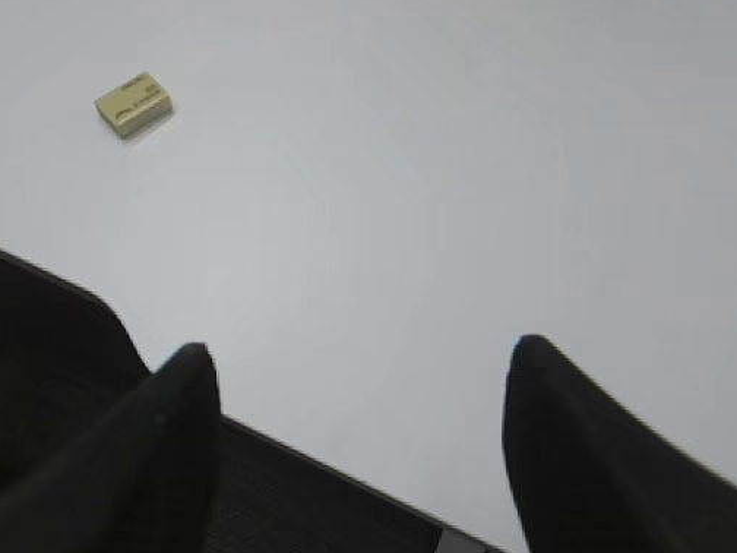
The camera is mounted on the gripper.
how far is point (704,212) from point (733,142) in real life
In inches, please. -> 2.1 inches
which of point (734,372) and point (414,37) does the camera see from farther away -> point (414,37)
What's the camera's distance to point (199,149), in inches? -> 14.6 inches
